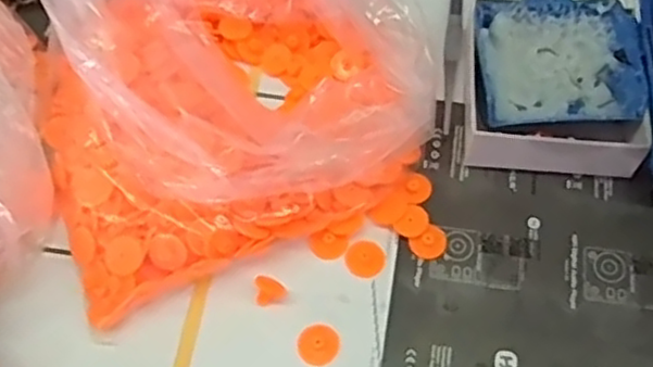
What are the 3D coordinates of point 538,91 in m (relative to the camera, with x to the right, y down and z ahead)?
(0.139, -0.060, 0.458)

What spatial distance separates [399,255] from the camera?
16.62 inches

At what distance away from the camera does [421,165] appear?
0.449 meters

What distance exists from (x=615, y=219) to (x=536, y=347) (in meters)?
0.098

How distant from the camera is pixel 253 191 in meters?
0.392

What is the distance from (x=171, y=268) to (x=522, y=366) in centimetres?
20.2

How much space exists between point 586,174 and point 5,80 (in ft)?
1.131

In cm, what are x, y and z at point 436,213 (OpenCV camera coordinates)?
(6.8, 1.8, 43.3)

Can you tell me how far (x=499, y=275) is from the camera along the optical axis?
1.359 ft

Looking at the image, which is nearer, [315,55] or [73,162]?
[73,162]

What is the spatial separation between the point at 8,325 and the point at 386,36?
0.861 feet

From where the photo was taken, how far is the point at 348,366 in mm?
393

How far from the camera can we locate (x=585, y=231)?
0.423 metres

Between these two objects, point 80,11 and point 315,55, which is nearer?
point 80,11

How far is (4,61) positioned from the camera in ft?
1.389

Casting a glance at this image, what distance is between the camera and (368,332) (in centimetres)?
40.2

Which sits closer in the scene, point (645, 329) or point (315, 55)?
point (645, 329)

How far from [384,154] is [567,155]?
11.6cm

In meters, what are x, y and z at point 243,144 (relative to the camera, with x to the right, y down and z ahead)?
(-0.045, -0.021, 0.408)

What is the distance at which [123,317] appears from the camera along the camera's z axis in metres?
0.401

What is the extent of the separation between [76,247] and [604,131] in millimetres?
322
